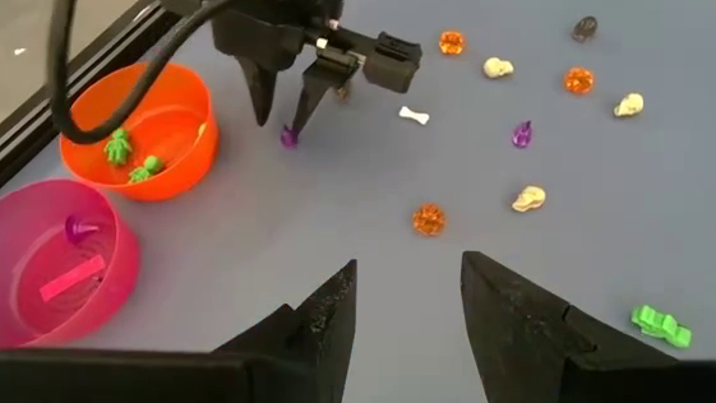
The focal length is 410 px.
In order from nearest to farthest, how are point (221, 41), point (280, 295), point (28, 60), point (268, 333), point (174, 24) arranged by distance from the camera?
point (268, 333) → point (221, 41) → point (280, 295) → point (174, 24) → point (28, 60)

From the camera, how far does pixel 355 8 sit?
0.417 m

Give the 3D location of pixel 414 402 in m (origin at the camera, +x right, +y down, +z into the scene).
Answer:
(0.035, 0.125, 0.256)

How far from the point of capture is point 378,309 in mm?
283

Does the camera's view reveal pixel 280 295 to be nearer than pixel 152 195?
Yes

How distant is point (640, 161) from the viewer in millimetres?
318

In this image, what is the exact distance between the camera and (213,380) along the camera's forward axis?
3.5cm

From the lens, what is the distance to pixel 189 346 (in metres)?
0.282

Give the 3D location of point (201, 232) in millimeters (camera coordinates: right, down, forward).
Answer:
(-121, 24, 319)

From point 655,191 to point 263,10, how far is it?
0.303 m

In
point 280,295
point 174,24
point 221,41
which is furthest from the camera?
point 174,24

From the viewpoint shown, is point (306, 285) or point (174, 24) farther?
point (174, 24)

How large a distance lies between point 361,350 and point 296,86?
9.32 inches

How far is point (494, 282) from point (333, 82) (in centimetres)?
22.1

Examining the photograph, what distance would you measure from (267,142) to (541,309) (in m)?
0.309

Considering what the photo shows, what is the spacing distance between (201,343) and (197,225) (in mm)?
90

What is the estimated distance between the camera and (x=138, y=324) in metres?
0.290

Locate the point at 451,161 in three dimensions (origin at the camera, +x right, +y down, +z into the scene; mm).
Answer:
(75, -32, 331)

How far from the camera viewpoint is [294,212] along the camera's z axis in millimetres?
321

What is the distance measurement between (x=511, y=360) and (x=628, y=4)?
449 mm

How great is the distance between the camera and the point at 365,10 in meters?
0.414

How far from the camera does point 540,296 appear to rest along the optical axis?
0.078 m

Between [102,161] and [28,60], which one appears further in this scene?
[28,60]
